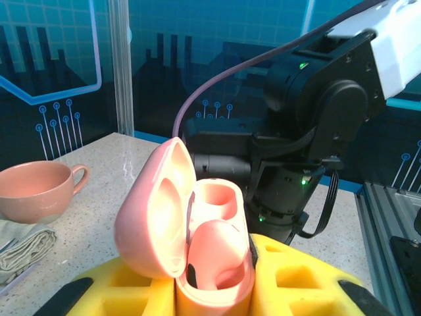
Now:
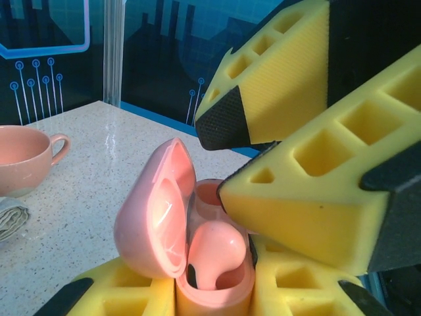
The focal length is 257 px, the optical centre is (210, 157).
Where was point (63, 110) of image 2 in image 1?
[82, 144]
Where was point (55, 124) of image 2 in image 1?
[76, 158]
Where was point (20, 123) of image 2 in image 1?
[46, 159]
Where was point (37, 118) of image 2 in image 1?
[60, 154]
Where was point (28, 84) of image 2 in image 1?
[51, 125]
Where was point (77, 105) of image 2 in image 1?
[95, 139]
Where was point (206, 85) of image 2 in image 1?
[211, 106]
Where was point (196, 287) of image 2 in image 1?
moved
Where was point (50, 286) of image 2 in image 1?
hidden
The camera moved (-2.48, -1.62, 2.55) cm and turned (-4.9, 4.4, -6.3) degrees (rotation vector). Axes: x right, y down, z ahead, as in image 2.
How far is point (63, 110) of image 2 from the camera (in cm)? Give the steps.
Match in image 1: (82, 144)
Lens distortion: small
Corrected for the turn = (82, 144) rotated by (4.9, -4.4, 6.3) degrees = (58, 105)
Shift in x = 58 - 63 = -5 px, too small to triangulate
Depth: about 65.7 cm
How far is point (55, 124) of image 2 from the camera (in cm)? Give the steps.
Match in image 1: (76, 158)
Lens distortion: small
Corrected for the turn = (76, 158) rotated by (4.9, -4.4, 6.3) degrees = (51, 119)
Shift in y = 119 - 124 = -5 px, too small to triangulate
Depth: about 59.0 cm
